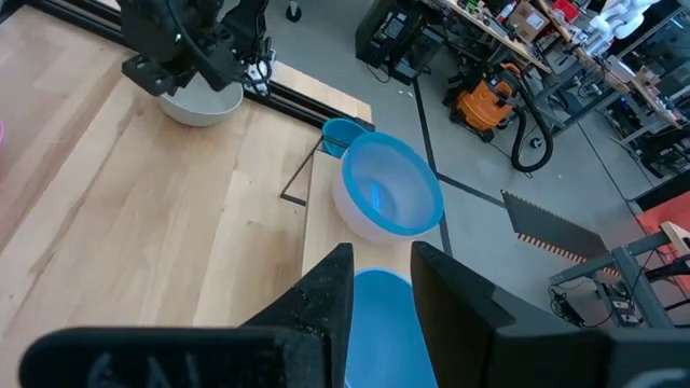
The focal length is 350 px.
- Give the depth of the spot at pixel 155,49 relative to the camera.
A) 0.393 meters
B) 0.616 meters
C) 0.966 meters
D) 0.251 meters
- A
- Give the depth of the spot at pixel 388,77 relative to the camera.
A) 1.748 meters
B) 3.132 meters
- B
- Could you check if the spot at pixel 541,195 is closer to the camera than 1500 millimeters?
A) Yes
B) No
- B
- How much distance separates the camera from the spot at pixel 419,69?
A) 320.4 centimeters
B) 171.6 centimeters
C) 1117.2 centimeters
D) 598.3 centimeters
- A
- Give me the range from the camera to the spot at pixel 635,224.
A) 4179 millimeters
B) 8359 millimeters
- A
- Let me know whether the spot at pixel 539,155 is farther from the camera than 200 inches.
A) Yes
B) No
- B
